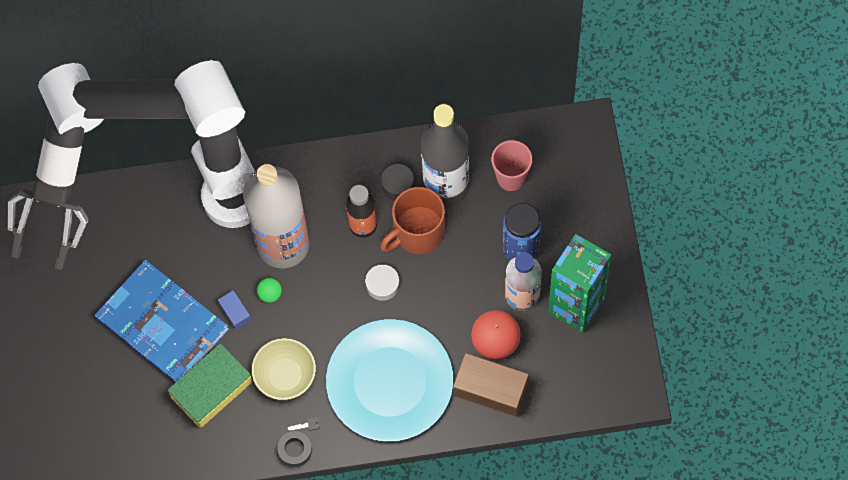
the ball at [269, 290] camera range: 377cm
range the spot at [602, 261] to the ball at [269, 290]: 56cm
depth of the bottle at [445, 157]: 367cm
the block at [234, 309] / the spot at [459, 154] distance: 45cm
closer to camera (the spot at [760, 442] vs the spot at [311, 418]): the spot at [311, 418]
